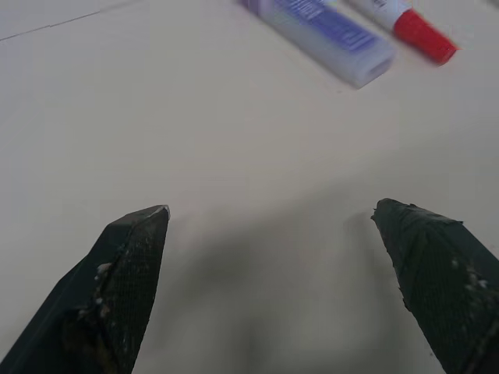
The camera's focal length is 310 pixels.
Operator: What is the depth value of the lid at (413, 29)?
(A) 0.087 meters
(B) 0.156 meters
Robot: B
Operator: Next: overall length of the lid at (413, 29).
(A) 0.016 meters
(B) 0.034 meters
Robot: B
